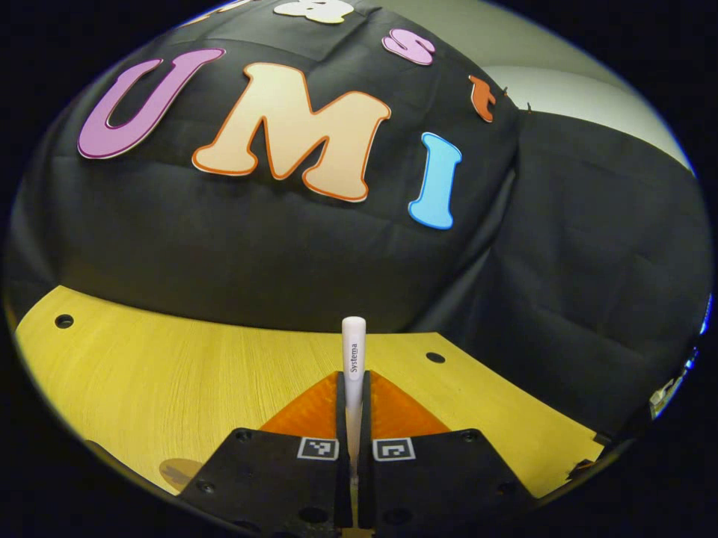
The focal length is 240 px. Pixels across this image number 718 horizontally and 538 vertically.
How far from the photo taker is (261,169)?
0.339 m

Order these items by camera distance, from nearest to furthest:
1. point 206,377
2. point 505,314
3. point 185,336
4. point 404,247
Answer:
point 206,377 → point 185,336 → point 404,247 → point 505,314

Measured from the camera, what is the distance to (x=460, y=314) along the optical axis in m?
0.688

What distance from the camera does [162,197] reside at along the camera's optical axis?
10.85 inches

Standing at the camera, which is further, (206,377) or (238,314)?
(238,314)

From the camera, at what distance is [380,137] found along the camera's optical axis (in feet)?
1.333

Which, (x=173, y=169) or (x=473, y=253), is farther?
(x=473, y=253)

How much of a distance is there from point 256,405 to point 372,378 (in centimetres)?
24.0

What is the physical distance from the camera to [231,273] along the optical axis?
1.249 feet

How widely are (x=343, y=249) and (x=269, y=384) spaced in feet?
1.004

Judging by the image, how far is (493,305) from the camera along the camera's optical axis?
2.128ft

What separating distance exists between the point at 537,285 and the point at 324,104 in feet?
2.392

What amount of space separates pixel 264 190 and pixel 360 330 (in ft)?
1.106

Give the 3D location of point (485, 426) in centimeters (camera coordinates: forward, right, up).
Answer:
(28.6, 22.2, -31.0)

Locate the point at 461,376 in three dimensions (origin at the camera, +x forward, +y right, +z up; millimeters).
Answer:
(464, 238, -279)

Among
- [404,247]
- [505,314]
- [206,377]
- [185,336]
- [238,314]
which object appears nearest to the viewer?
[206,377]

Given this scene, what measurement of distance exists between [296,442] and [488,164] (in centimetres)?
69.3

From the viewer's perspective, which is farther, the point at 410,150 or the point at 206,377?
the point at 410,150

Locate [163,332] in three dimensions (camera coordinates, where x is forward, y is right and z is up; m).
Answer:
(0.306, -0.350, -0.125)

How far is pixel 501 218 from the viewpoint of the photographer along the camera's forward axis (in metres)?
0.601

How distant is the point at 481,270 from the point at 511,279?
0.329ft

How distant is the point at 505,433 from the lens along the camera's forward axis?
25.7cm

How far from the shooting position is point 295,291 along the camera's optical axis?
0.449 metres
